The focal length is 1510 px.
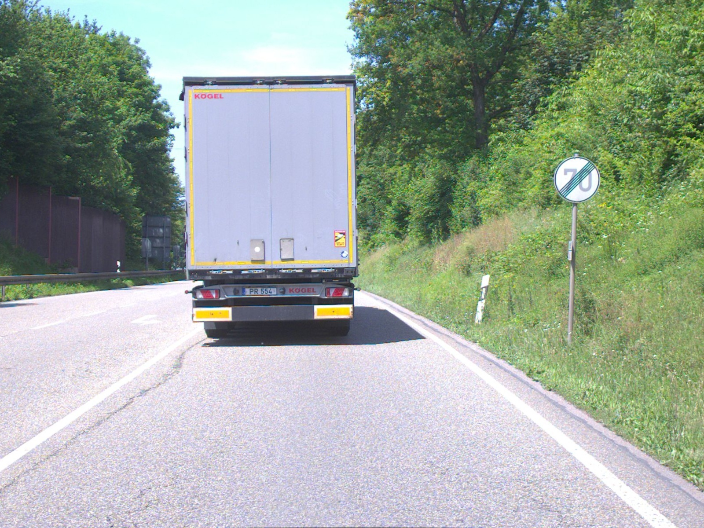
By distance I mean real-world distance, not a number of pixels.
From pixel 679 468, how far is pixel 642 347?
7.70 metres

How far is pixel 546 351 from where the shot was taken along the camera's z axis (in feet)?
61.8

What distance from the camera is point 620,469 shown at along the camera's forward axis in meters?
10.1

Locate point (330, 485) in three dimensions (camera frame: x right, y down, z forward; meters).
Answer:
(-0.14, 1.40, 9.62)

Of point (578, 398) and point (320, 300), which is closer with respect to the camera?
point (578, 398)

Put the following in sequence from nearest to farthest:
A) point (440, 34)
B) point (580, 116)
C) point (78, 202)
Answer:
1. point (580, 116)
2. point (440, 34)
3. point (78, 202)

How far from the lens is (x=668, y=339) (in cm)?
1717

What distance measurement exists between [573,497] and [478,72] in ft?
191

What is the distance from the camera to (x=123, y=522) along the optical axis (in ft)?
27.4

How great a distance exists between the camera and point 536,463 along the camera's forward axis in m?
10.5

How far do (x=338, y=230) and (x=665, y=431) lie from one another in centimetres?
1059

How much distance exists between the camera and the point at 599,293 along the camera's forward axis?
77.8 feet

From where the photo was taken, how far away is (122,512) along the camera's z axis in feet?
28.3

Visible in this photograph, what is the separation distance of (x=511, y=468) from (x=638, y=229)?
1618 cm

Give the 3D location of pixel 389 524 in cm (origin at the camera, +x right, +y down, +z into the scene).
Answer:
(21, 142, 827)

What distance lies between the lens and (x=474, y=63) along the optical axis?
6235cm

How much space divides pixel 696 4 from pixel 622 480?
21245mm

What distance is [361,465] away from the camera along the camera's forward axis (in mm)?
10532

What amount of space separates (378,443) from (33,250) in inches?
2223

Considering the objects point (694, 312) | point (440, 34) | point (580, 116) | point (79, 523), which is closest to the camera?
point (79, 523)

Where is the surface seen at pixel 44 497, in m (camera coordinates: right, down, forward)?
(-1.87, 1.41, 9.13)

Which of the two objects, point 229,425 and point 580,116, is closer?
point 229,425

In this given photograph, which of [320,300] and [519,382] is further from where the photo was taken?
[320,300]
